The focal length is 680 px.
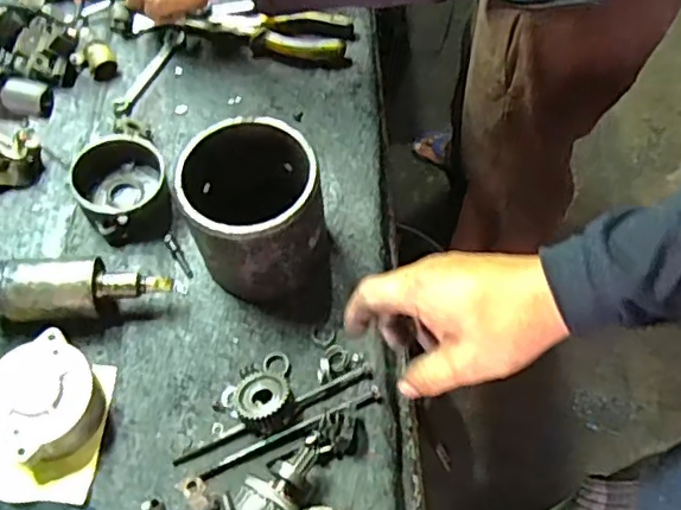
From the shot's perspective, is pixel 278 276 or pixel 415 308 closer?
pixel 415 308

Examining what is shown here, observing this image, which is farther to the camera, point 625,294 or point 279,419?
point 279,419

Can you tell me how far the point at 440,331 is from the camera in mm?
433

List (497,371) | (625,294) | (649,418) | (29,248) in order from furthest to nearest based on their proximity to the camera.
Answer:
(649,418)
(29,248)
(497,371)
(625,294)

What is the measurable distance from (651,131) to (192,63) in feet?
4.52

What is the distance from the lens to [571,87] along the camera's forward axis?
33.55 inches

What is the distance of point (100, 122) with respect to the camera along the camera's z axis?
693mm

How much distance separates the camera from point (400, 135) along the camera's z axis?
1720 millimetres

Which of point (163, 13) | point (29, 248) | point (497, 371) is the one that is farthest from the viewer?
point (163, 13)

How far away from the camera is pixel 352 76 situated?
715 millimetres

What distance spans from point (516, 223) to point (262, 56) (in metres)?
0.55

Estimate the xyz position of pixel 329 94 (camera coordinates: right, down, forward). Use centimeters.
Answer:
(-1.2, -16.6, 70.6)

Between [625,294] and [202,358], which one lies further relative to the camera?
[202,358]

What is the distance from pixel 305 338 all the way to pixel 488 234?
0.64 meters

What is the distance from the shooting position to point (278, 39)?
2.382 ft

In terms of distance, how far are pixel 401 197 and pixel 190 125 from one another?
1008mm

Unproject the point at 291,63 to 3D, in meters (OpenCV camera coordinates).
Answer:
(-0.053, -0.208, 0.741)

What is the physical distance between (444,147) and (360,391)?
1185mm

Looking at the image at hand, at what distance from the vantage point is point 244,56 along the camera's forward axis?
749 millimetres

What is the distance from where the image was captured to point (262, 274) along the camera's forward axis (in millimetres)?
546

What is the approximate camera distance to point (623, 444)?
4.316 ft

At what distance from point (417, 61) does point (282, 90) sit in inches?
44.63

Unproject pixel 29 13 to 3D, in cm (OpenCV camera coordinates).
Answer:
(-31.9, -24.7, 69.9)
